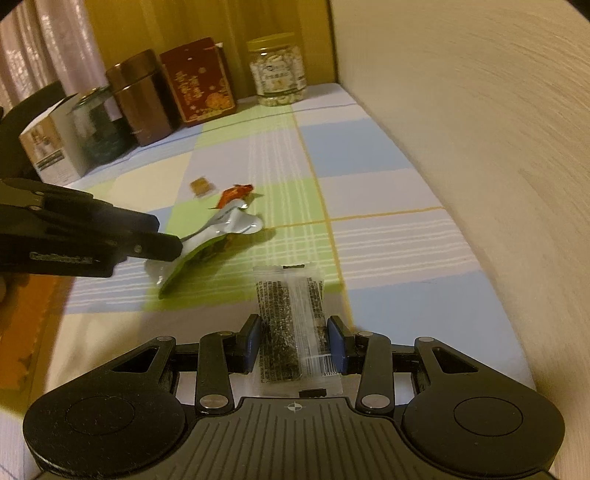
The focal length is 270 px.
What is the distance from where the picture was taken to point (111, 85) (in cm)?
38.6

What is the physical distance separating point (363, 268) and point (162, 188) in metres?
0.30

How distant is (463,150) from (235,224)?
210 millimetres

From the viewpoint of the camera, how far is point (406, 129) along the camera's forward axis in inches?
11.48

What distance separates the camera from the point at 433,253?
0.687 ft

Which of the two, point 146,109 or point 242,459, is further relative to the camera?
point 146,109

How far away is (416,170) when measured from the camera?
0.28 meters

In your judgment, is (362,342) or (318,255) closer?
(362,342)

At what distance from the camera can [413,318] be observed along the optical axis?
17.8 centimetres

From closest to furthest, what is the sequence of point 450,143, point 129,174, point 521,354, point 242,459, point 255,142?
point 242,459, point 521,354, point 450,143, point 255,142, point 129,174

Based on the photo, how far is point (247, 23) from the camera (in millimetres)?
408

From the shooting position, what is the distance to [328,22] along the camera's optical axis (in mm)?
420

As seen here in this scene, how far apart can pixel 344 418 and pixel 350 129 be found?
39.1 cm

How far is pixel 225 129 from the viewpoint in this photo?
0.44 meters

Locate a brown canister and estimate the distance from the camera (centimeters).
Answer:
(138, 98), 41.2 centimeters

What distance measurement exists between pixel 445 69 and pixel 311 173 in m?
0.19

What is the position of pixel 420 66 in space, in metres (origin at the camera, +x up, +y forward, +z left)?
(0.191, 0.209, -0.129)

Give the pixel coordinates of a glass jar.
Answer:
(98, 127)

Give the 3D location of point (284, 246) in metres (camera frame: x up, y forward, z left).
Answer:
(0.008, 0.241, 0.008)
